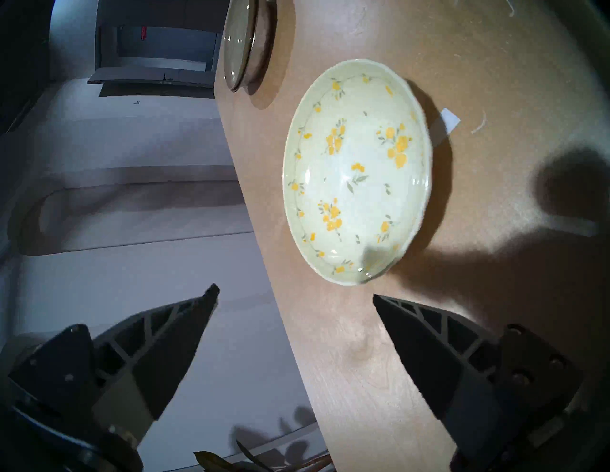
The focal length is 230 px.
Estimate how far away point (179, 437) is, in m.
0.976
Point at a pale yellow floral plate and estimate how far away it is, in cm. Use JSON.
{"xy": [358, 149], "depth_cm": 20.0}
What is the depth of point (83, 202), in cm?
157.0
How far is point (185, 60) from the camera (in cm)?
448.8
